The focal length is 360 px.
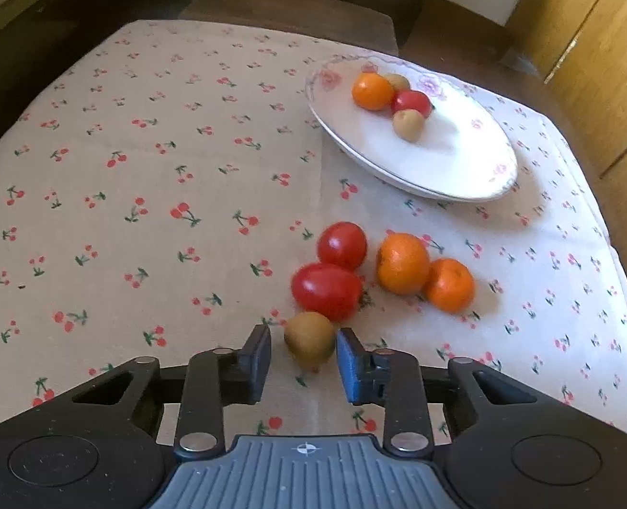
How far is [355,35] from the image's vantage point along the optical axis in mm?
387

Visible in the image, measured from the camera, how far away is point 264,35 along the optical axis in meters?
0.34

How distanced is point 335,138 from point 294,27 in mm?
250

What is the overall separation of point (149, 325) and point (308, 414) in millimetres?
90

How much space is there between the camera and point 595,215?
0.31 meters

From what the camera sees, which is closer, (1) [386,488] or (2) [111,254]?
(1) [386,488]

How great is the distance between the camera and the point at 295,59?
33.1cm

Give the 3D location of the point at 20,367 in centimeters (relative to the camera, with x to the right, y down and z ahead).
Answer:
(-14.7, 5.7, 12.9)

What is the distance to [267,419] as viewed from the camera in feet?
0.51

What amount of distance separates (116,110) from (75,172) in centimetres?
7.0

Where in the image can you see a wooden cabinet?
[619,50]

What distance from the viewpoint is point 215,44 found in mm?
320

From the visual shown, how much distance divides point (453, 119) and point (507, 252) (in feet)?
0.46

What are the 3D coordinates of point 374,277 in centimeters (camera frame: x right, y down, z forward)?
(3.6, 1.3, 21.0)

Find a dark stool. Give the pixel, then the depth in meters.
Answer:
[288,11], 0.388 meters

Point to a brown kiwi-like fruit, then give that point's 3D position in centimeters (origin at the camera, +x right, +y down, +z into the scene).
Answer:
[311,340], at (-0.1, 3.6, 14.9)

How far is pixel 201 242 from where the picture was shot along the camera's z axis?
195 millimetres

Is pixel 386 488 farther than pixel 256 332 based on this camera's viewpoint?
No

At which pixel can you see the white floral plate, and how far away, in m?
[451, 155], 0.284 m

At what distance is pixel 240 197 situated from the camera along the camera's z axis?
8.55 inches

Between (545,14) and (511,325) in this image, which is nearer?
(511,325)
